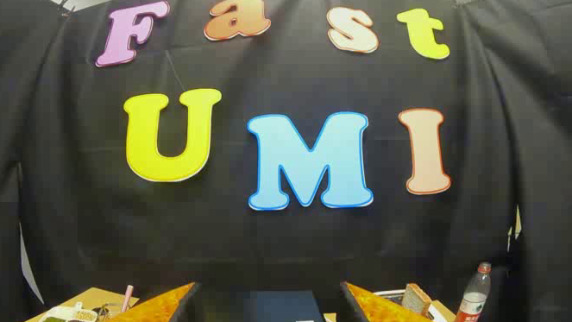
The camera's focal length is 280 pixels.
depth at the red label located at 473,298 ... 47.0 cm
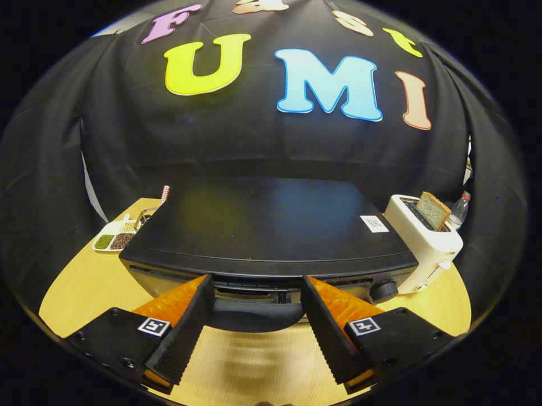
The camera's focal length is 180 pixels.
depth at the toaster oven located at 267,237 ... 17.9 cm
